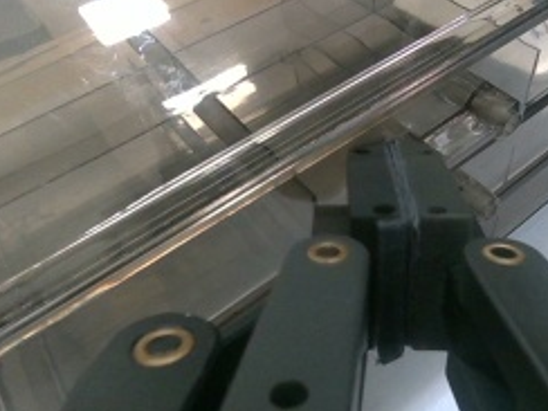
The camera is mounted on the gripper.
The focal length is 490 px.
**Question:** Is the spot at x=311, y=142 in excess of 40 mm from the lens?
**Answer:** Yes.

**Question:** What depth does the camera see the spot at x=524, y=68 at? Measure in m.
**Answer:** 0.118 m.

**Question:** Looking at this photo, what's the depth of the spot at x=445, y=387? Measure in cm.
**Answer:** 15.3 cm.

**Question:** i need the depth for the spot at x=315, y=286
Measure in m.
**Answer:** 0.072 m.

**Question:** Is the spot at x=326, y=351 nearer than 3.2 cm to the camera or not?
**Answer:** No.

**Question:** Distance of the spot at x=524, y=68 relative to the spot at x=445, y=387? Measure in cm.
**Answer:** 10.2 cm.

